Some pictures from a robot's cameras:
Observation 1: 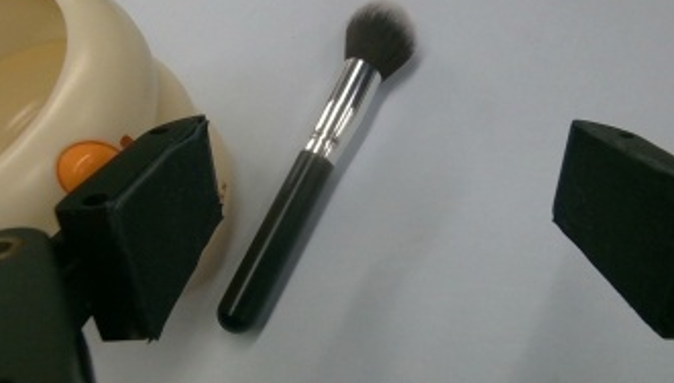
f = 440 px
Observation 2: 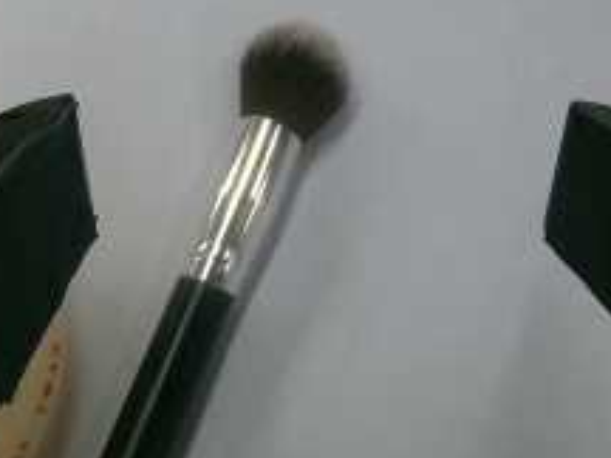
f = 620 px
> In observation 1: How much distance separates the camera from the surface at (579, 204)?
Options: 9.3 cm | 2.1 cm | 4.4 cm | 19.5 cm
9.3 cm
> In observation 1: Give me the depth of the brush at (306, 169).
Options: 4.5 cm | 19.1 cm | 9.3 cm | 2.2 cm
19.1 cm
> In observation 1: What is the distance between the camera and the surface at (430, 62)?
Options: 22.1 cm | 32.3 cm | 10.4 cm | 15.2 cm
22.1 cm
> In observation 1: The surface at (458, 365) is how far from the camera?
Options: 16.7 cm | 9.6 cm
16.7 cm
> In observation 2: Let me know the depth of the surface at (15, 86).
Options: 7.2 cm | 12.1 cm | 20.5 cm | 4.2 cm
20.5 cm
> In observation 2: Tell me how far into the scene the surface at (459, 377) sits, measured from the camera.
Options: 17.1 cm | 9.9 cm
17.1 cm
